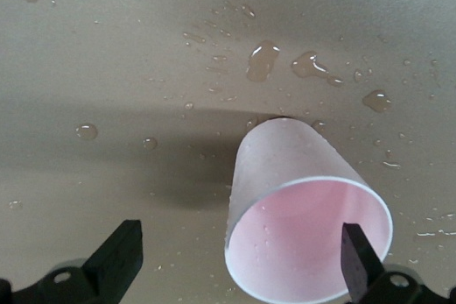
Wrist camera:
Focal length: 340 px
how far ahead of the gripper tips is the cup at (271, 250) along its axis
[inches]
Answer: Around 1.1 in to go.
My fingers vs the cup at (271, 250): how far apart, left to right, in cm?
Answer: Close to 1.5 cm right.
